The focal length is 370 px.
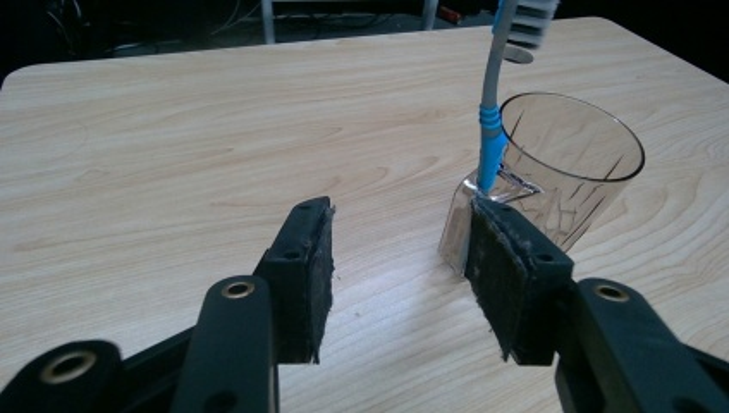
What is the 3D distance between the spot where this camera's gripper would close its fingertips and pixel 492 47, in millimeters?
80

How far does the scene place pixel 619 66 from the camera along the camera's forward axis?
49.2 centimetres

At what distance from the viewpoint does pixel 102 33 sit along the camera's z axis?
1.49 meters

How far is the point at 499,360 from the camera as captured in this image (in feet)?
0.71

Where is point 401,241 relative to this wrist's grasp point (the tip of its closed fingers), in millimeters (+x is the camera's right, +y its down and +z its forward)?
(16, 17, 153)

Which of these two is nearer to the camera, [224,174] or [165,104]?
[224,174]

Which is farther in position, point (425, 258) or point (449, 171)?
point (449, 171)

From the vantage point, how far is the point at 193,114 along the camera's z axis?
339 mm

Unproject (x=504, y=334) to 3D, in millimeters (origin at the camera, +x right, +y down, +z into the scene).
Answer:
(31, 28, 82)

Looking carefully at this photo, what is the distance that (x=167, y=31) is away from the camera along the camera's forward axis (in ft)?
5.31

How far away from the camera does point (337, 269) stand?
9.71 inches

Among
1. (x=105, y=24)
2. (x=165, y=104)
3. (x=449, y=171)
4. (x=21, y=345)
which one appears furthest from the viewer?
(x=105, y=24)

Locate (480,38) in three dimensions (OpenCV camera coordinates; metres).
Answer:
(0.158, -0.229, 0.506)

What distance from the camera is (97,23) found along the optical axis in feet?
4.80

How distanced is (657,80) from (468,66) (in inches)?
9.92

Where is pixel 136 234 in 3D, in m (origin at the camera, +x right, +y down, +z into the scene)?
(-0.153, 0.019, 0.249)

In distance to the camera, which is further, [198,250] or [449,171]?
[449,171]

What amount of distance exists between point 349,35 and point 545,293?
80.84 inches

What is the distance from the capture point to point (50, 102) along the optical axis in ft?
1.08

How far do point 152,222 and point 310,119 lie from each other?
0.16 m

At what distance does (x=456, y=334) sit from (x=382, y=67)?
314 millimetres

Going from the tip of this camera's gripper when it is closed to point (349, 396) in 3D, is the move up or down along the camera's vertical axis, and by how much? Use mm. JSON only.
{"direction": "down", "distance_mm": 92}

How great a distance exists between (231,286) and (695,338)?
0.30 m

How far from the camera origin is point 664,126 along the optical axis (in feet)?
1.32

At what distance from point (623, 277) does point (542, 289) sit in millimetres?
245

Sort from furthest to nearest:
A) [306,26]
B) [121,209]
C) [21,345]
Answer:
[306,26], [121,209], [21,345]

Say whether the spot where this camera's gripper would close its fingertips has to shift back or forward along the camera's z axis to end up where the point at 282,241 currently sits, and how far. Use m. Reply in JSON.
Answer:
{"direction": "back", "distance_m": 0.033}
